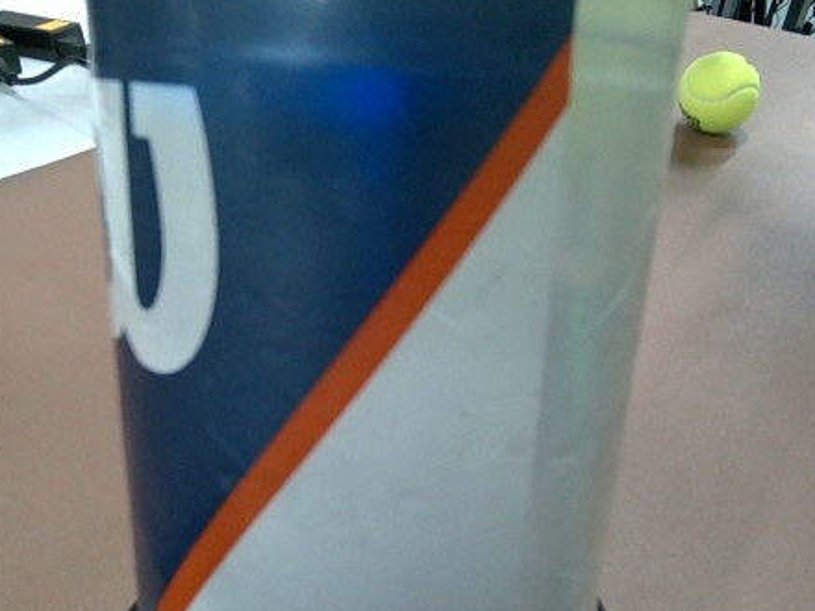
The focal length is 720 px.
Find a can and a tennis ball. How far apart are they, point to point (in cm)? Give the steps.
Can: at (386, 110), depth: about 6.7 cm
Tennis ball: at (719, 86), depth: about 59.8 cm
Offset in the image plane: about 31.9 cm
Depth offset = 59.8 - 6.7 = 53.1 cm
Total distance = sqrt(offset in the image plane^2 + depth offset^2) = sqrt(31.9^2 + 53.1^2) = 61.9 cm
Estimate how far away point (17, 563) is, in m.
0.271
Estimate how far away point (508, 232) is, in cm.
7.3
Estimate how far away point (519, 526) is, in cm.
8.5
